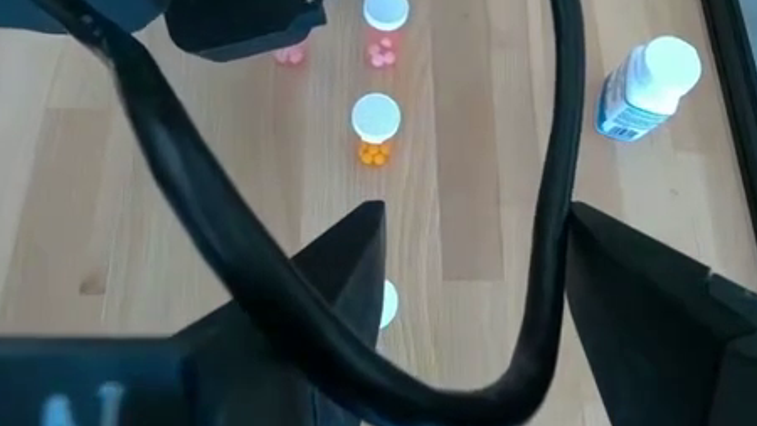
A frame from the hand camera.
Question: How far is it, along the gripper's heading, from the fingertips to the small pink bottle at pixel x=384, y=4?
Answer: Roughly 24 cm.

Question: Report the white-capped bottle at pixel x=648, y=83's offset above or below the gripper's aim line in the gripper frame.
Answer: Down 4 cm.

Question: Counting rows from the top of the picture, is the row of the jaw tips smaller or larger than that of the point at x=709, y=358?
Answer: Smaller.

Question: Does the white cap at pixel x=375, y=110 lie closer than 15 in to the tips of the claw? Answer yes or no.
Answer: Yes.

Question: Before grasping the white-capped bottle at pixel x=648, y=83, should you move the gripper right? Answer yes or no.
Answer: Yes.

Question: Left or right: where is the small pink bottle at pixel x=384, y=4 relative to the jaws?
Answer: Left.

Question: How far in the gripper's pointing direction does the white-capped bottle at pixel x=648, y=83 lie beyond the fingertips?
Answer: Roughly 25 cm.

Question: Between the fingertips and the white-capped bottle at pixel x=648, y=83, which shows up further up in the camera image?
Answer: The white-capped bottle at pixel x=648, y=83.

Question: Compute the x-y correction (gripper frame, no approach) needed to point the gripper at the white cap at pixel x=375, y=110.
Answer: Left 3 cm; down 4 cm.

